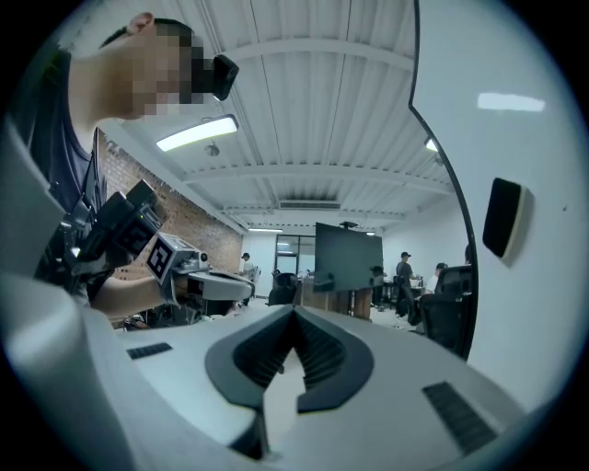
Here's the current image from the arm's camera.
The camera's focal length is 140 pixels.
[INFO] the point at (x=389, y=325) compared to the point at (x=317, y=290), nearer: the point at (x=317, y=290)
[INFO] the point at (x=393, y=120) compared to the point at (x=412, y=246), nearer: the point at (x=393, y=120)
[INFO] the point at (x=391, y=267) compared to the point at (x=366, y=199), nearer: the point at (x=366, y=199)
